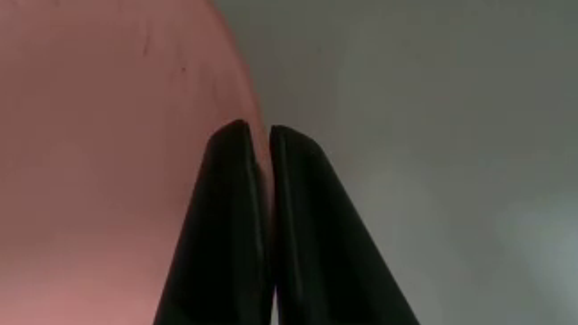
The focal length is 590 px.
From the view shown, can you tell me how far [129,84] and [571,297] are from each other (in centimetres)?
13.2

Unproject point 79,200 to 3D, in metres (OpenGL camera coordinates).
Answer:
(-0.061, -0.011, -0.161)

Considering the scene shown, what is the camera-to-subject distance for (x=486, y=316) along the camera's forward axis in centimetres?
16.8

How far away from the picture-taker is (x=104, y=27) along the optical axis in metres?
0.152

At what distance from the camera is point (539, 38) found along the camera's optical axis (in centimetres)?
21.9

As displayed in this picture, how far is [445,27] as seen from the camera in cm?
23.4

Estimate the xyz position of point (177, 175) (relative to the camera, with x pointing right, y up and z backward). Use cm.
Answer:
(-2.9, -0.4, -14.7)

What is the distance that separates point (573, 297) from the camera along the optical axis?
0.166 metres

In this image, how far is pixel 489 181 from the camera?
192 millimetres

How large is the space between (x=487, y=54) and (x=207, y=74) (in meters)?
0.125

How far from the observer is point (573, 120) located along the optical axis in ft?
0.644

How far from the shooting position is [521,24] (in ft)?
0.738

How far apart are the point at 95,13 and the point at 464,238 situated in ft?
0.414

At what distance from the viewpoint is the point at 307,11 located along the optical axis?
0.783ft

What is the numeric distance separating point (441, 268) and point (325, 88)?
84 mm

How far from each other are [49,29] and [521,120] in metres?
0.153

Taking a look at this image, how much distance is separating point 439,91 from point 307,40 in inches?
2.24

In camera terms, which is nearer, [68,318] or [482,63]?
[68,318]

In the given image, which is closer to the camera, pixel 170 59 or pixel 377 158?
pixel 170 59

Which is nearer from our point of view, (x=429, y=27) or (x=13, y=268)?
(x=13, y=268)

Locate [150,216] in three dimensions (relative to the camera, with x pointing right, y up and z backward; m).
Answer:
(-0.038, -0.015, -0.152)
